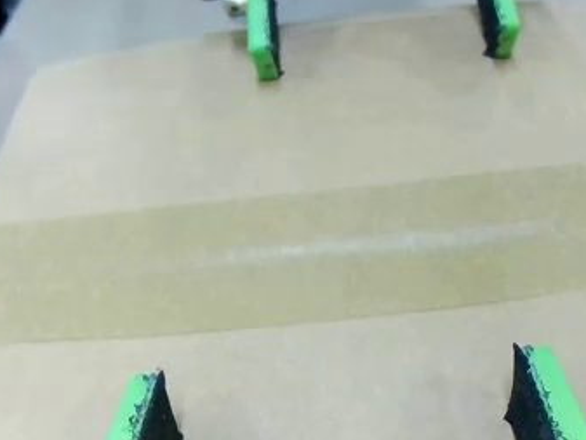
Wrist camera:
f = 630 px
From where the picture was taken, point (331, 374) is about 15.3 cm away.
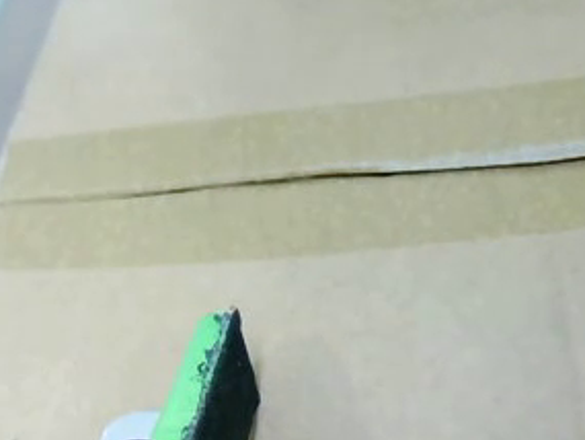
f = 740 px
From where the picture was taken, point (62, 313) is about 18.3 cm away.
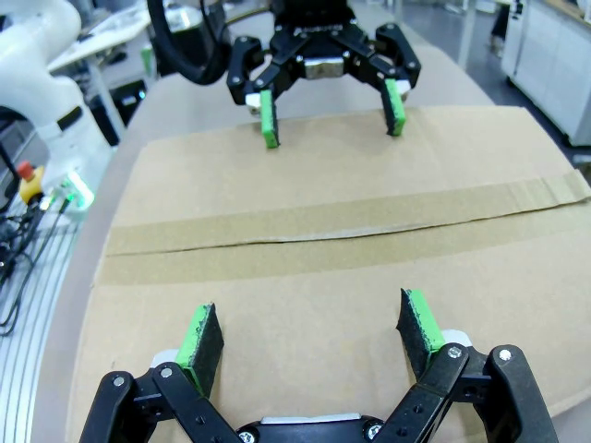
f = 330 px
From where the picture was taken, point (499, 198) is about 18.7 cm away.
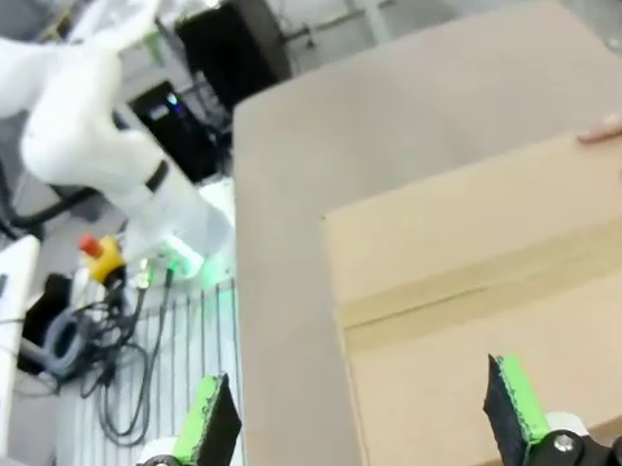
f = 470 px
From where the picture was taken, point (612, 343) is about 26.9 cm away.
